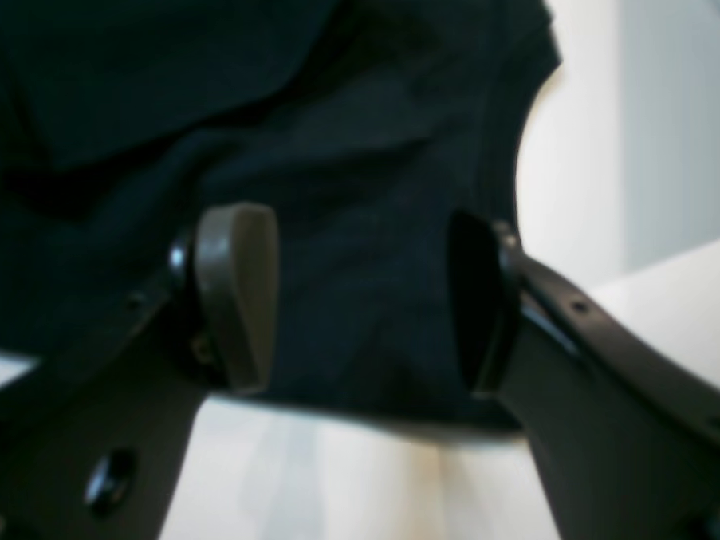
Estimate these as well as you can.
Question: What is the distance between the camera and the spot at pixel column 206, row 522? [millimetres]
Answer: 158 mm

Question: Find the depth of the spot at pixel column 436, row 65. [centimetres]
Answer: 22.9 cm

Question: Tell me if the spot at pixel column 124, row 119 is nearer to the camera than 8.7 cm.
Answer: Nope

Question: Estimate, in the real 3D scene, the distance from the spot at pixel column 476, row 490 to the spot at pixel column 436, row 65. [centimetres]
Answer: 20.4 cm

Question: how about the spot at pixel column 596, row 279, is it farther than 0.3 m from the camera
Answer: Nope

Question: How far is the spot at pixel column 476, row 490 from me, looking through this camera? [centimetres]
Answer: 17.7 cm

